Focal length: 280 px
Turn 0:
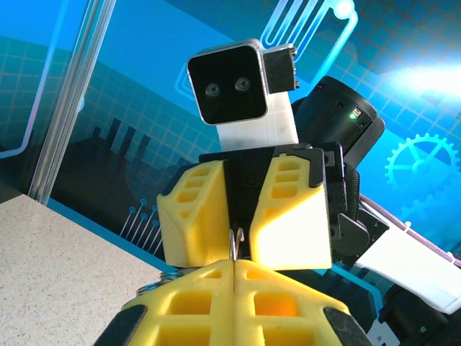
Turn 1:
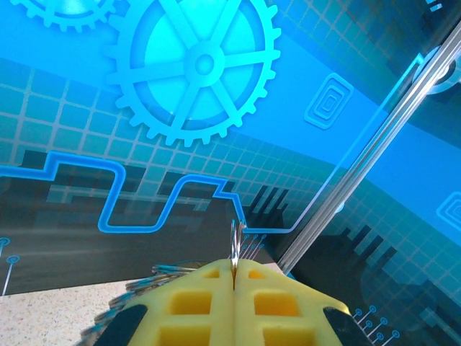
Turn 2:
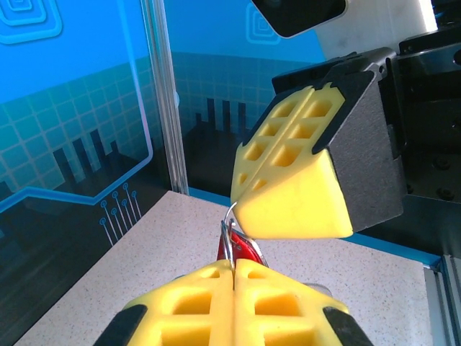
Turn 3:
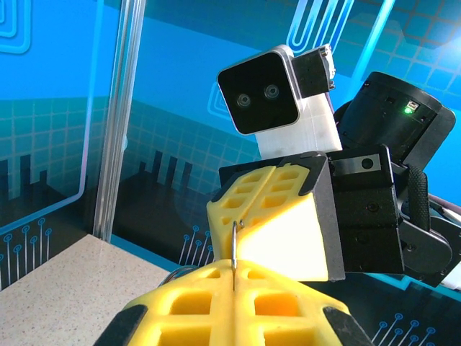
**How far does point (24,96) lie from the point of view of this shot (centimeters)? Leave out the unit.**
48.2

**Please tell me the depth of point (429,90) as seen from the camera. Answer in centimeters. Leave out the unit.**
51.6

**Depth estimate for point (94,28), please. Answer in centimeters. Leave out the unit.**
56.3

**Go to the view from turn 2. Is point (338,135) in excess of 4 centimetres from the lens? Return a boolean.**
True

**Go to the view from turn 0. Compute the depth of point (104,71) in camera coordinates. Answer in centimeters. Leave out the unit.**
67.5

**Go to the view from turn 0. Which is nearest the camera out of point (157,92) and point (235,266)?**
point (235,266)

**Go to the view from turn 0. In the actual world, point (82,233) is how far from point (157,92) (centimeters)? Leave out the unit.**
41.6

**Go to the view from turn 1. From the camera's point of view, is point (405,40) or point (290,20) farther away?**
point (405,40)

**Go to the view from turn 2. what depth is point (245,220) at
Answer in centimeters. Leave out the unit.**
10.2

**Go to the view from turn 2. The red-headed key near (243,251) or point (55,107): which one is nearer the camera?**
red-headed key near (243,251)

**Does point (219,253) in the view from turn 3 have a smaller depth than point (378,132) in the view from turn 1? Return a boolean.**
True

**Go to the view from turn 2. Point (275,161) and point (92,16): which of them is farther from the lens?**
point (92,16)

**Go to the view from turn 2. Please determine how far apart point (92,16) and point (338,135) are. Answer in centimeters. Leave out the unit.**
59.1

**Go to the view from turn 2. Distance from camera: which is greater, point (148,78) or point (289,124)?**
point (148,78)

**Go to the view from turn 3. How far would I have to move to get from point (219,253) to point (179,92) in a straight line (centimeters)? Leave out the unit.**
60.8

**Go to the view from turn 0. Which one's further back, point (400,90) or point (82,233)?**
point (82,233)

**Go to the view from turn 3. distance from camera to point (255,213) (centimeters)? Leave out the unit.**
11.1

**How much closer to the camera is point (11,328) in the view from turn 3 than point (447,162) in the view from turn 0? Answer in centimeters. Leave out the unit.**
10.3

